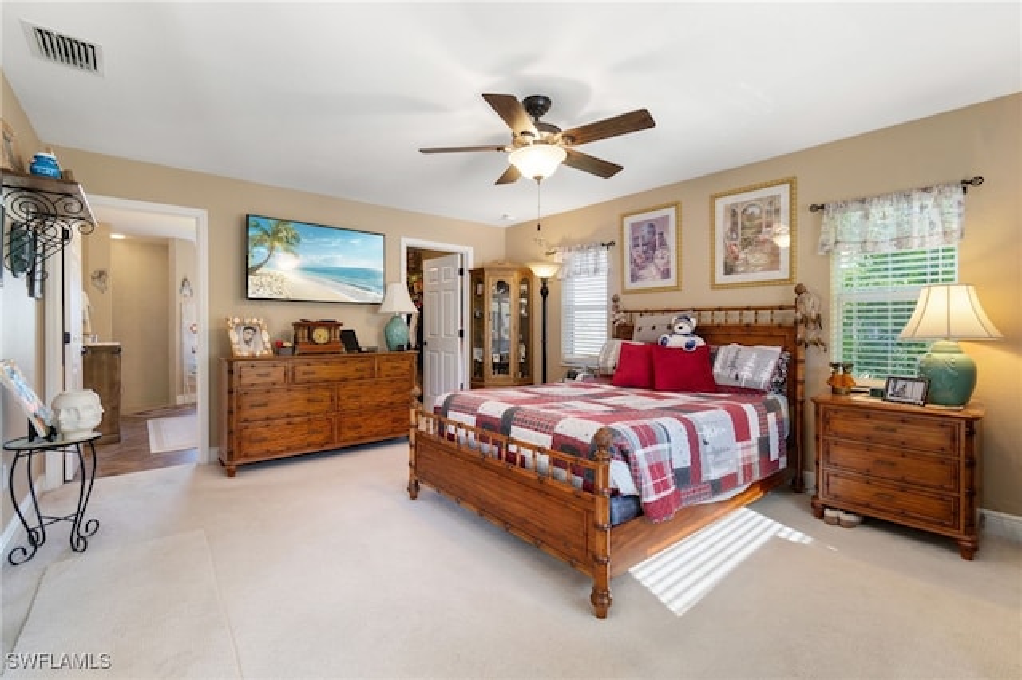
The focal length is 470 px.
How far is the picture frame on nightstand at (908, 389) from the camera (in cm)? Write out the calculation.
Endpoints: (884, 386), (928, 392)
Actual size ≈ 27.2 cm
Apparent size = sqrt((928 - 884)^2 + (392 - 386)^2) = 44 px
Distance from the camera = focal length * actual size / apparent size = 470 * 27.2 / 44 = 290.5 cm
